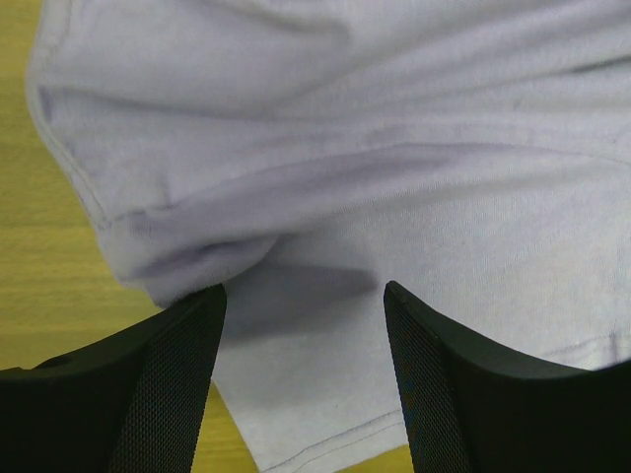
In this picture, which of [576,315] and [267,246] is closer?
[267,246]

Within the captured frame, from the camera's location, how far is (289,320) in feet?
0.529

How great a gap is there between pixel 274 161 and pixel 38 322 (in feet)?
0.362

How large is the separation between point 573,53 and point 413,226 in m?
0.087

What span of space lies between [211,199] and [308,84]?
5.3cm

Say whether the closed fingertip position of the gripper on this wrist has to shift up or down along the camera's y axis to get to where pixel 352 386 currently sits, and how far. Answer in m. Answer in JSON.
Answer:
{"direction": "down", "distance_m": 0.048}

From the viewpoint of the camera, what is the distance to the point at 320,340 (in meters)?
0.166

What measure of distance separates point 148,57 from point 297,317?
4.27 inches

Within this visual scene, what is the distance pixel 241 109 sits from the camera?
134 millimetres

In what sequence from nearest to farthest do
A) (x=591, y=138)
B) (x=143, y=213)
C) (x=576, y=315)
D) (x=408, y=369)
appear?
1. (x=408, y=369)
2. (x=143, y=213)
3. (x=591, y=138)
4. (x=576, y=315)

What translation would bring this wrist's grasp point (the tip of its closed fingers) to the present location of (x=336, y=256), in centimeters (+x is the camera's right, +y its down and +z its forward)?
(1.4, -1.3, 0.6)

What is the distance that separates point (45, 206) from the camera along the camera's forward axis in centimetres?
13.6

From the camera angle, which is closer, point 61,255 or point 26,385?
point 26,385

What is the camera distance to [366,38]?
0.129 meters

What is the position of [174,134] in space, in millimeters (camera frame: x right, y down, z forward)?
(-50, -37, 133)

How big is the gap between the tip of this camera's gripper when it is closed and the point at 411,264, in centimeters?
4.8

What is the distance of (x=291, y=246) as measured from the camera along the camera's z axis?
152 millimetres

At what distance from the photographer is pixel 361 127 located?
142 mm

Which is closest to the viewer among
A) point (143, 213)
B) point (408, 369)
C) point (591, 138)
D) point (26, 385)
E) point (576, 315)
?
point (26, 385)

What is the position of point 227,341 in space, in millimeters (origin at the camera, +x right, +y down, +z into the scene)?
(-38, 42, 160)

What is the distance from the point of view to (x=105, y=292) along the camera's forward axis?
147 mm

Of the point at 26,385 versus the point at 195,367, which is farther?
the point at 195,367

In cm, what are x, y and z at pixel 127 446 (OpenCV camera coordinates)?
(-3.8, 4.1, 7.5)

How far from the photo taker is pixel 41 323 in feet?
0.484

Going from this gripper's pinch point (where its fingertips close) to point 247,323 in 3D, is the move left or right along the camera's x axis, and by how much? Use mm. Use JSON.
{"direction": "left", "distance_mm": 22}

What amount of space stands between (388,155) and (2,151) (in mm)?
134

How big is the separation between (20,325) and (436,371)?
15.4cm
